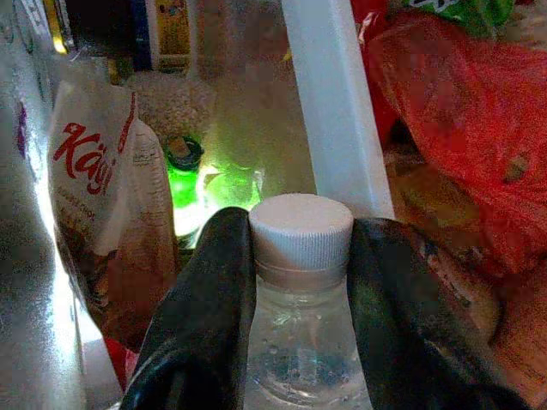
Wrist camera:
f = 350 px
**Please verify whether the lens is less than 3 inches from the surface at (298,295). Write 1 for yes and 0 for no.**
0

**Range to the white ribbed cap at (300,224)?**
3.5 inches or so.

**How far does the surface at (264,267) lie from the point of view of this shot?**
Looks like 3.5 inches.

